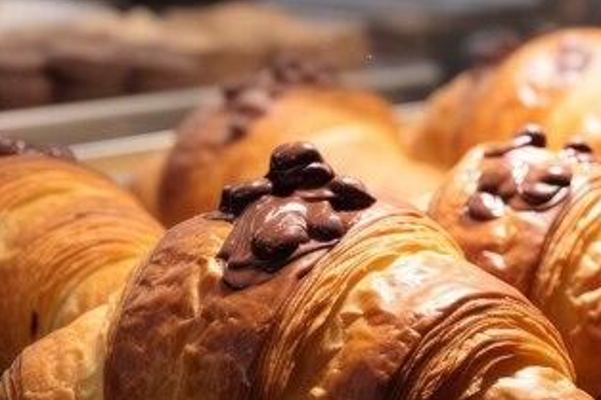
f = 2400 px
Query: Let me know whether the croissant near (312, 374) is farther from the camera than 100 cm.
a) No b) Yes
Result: a) No
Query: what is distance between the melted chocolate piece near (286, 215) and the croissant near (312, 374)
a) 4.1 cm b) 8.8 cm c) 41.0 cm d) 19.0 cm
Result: a) 4.1 cm
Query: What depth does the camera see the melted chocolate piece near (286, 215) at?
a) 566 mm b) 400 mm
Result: a) 566 mm
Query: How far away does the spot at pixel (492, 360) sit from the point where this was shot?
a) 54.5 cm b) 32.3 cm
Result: a) 54.5 cm
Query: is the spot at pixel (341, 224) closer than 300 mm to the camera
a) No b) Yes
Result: a) No
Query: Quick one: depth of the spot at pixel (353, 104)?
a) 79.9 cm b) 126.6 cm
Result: a) 79.9 cm
